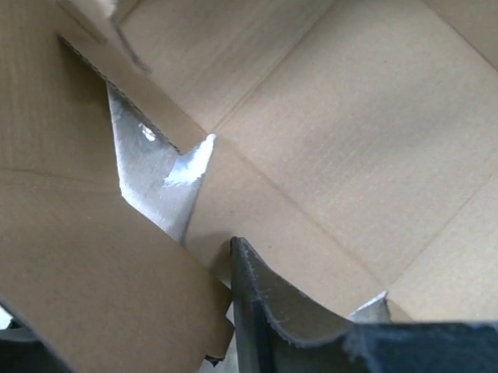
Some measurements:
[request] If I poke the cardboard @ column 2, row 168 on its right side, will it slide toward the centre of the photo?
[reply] no
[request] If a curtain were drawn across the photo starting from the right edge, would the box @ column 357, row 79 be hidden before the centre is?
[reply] yes
